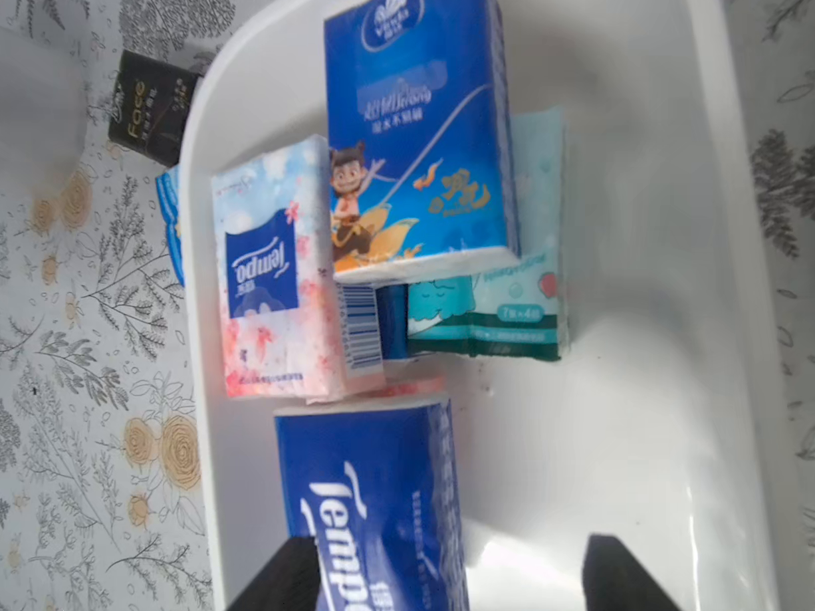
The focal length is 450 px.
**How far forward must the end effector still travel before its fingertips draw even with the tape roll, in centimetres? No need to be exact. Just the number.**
22

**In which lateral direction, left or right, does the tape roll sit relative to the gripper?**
left

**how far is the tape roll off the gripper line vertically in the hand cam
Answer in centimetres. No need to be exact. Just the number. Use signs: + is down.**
-8

